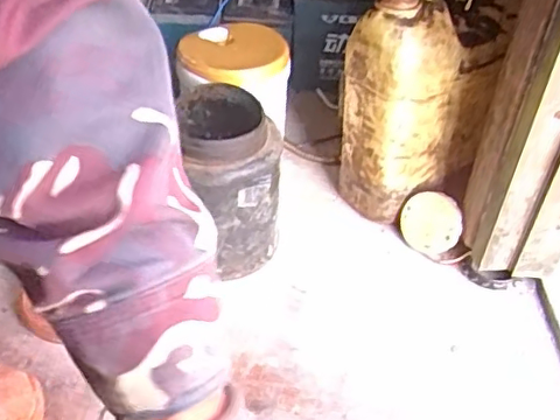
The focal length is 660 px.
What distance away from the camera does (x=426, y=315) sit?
2.238 feet

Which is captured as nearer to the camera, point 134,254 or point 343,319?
point 134,254

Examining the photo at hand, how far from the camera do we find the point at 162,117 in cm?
30.8

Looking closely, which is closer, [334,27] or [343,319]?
[343,319]

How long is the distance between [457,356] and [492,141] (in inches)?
8.31

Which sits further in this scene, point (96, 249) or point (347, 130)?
point (347, 130)

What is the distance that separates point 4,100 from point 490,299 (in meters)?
0.551

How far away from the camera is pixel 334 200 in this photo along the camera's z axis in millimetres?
816

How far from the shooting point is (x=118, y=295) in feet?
0.963

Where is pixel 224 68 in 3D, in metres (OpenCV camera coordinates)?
(-0.060, -0.154, 0.720)

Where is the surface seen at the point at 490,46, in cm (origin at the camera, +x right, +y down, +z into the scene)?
(21.7, -16.9, 68.4)

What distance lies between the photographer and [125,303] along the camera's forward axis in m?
0.292

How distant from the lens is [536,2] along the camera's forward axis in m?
0.545

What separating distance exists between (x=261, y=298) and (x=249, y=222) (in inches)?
3.31

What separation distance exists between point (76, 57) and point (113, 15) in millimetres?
29

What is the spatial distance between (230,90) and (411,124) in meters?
0.194

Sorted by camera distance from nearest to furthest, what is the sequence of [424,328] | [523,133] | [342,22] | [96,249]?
[96,249] → [523,133] → [424,328] → [342,22]

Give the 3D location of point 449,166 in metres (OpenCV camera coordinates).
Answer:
(0.195, -0.050, 0.760)

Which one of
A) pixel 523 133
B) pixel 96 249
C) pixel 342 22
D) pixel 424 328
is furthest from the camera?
pixel 342 22

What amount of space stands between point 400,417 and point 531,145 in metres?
0.269

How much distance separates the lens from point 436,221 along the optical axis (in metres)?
0.727

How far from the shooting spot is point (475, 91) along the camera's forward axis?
2.351 ft

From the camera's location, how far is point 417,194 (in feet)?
2.449
